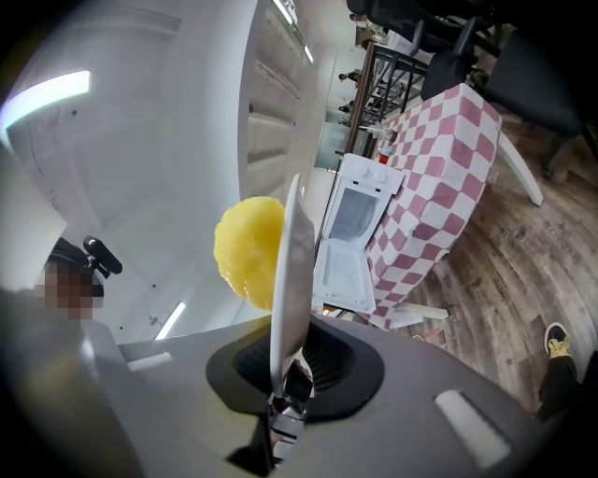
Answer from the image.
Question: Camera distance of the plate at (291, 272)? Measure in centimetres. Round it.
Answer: I'd say 7 cm.

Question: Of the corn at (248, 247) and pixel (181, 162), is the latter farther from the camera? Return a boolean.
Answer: True

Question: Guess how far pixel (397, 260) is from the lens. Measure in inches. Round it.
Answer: Its depth is about 18 in.

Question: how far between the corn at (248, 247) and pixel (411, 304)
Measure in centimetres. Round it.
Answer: That's roughly 97 cm.

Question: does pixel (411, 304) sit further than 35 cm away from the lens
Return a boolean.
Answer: True

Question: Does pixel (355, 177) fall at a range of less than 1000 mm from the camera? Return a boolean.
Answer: True

